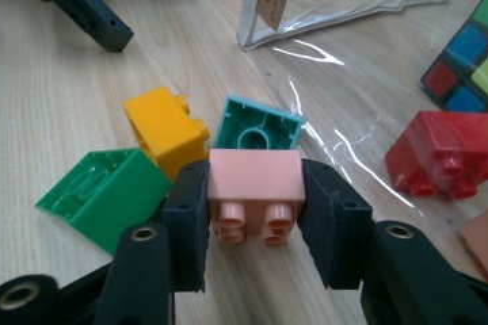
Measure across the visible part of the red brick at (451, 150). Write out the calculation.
Actual size ~ 3.4 cm
Endpoints: (449, 196), (453, 111)
Apparent size = sqrt((453 - 449)**2 + (196 - 111)**2) = 85 px
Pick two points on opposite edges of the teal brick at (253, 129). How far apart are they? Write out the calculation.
Actual size ~ 3.2 cm
Endpoints: (220, 120), (296, 142)
Apparent size = sqrt((296 - 220)**2 + (142 - 120)**2) = 79 px
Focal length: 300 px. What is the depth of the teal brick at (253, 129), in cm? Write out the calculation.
Depth = focal length * actual size / apparent size = 300 * 3.2 / 79 = 12.2 cm
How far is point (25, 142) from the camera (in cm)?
14.6
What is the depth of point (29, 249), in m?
0.117
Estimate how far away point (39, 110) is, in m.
0.157
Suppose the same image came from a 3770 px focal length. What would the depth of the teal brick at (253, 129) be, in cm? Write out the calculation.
Depth = focal length * actual size / apparent size = 3770 * 3.2 / 79 = 152.7 cm
